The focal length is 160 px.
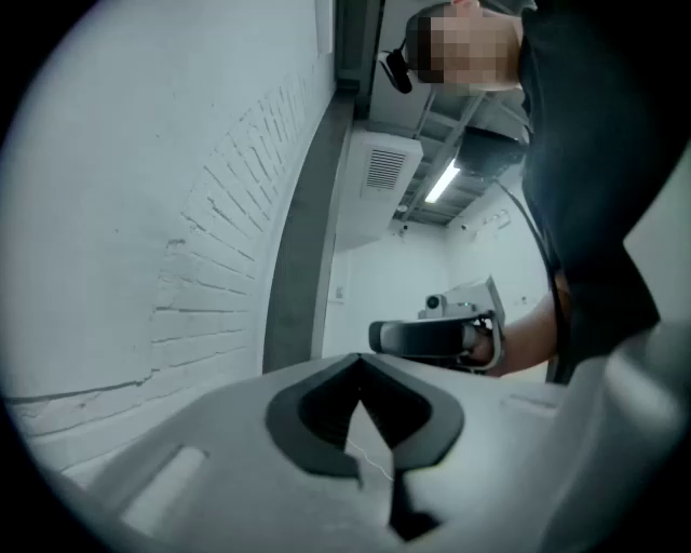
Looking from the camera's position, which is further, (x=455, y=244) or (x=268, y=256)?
(x=455, y=244)

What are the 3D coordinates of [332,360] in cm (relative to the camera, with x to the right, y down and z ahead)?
(-1.0, 5.4, 9.7)

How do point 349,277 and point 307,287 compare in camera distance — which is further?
point 349,277

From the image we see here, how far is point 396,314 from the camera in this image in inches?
129.78

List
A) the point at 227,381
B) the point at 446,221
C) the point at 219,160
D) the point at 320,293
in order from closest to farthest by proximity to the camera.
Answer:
the point at 219,160
the point at 227,381
the point at 320,293
the point at 446,221

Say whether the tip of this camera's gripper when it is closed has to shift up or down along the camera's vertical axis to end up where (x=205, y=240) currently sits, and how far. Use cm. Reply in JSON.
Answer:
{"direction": "up", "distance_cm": 13.6}

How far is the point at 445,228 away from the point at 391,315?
9.055 ft

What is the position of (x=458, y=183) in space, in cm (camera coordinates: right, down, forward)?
(209.9, -175.5, 250.6)

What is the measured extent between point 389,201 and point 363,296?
1.91 meters

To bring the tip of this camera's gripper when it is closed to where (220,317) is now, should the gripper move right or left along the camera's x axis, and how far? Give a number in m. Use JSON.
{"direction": "left", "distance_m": 0.370}

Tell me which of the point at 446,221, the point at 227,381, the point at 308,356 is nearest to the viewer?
the point at 227,381

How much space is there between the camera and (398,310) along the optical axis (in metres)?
3.33

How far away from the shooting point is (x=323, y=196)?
0.76m

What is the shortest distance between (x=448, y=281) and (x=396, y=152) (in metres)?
3.19

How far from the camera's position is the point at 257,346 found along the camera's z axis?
58.0 centimetres

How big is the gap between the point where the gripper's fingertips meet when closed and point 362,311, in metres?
3.24

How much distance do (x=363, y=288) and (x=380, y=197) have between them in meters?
1.87

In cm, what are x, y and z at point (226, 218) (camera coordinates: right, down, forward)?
(-32.7, -15.2, 36.6)

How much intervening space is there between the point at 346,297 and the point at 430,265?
2144mm

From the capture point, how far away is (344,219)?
2783mm

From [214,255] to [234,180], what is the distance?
213mm

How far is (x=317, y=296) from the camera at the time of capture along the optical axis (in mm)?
683

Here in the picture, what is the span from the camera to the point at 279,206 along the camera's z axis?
0.67 metres

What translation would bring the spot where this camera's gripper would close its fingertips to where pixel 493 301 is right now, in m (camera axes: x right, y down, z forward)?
(0.142, -0.026, 0.023)

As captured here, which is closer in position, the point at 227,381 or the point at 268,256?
the point at 227,381

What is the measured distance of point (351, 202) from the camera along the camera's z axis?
7.592ft

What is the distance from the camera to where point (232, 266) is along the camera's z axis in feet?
1.40
